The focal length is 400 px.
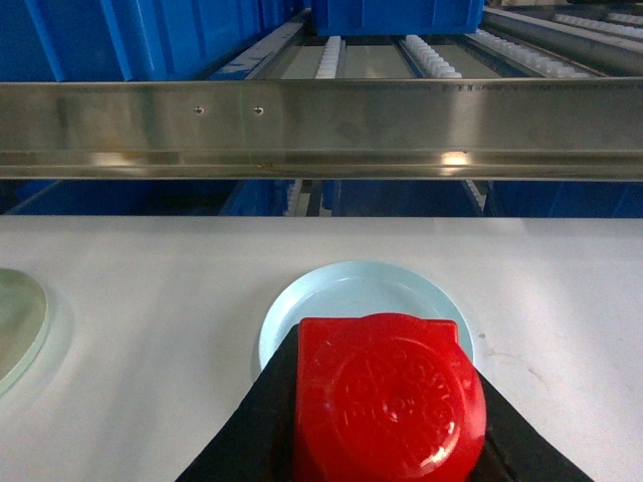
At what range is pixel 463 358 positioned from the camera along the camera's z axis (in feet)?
0.230

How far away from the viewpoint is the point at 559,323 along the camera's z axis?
38.7cm

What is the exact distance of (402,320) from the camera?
75 mm

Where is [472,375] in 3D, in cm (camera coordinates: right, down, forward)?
(2.4, 2.2, 6.8)

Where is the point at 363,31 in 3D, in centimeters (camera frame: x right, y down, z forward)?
(6.9, -43.1, 80.0)

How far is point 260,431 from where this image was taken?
64 millimetres

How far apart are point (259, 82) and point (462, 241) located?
0.283 meters

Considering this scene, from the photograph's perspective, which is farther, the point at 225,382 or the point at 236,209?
the point at 236,209

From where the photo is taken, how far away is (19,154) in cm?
42.0

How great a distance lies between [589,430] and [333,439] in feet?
1.121

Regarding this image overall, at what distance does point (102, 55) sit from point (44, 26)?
49 millimetres

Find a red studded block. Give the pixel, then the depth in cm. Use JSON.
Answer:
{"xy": [387, 397], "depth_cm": 6.3}

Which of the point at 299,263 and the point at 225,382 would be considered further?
the point at 299,263

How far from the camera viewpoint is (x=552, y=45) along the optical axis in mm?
721

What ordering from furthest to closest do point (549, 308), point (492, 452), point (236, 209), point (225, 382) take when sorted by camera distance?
point (236, 209)
point (549, 308)
point (225, 382)
point (492, 452)

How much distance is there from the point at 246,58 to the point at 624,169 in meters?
0.427

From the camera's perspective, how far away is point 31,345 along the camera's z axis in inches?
13.75

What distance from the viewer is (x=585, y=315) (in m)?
0.393
